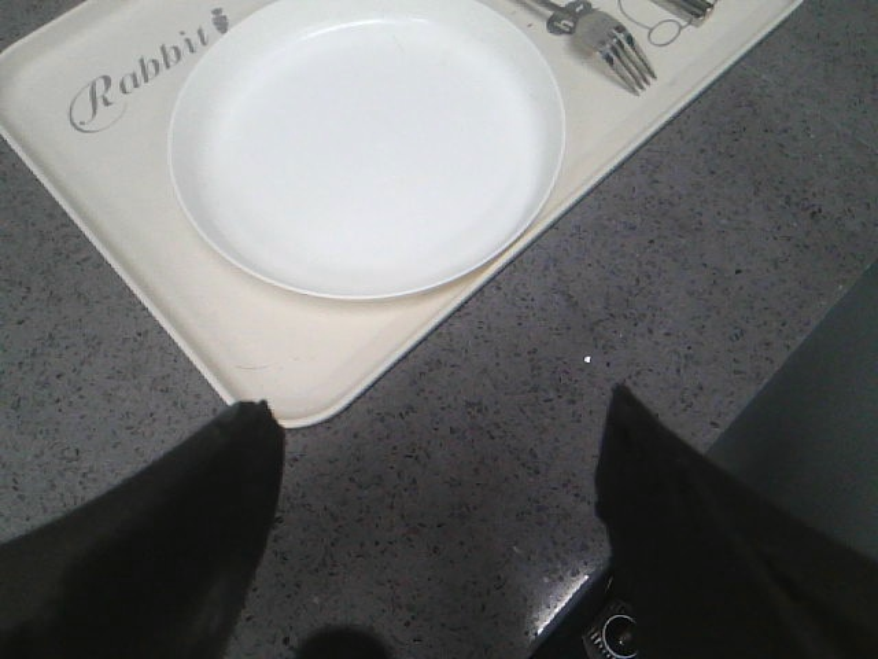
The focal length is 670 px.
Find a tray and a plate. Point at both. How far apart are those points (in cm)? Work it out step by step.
Tray: at (89, 85), depth: about 35.6 cm
Plate: at (364, 147), depth: about 33.4 cm
Offset in the image plane: about 15.1 cm
Depth offset = 35.6 - 33.4 = 2.2 cm
Distance = sqrt(offset in the image plane^2 + depth offset^2) = sqrt(15.1^2 + 2.2^2) = 15.3 cm
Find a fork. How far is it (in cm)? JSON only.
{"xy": [596, 28], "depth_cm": 36.3}
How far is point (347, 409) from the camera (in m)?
0.28
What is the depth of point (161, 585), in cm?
7.9
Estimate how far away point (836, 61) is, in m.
0.35
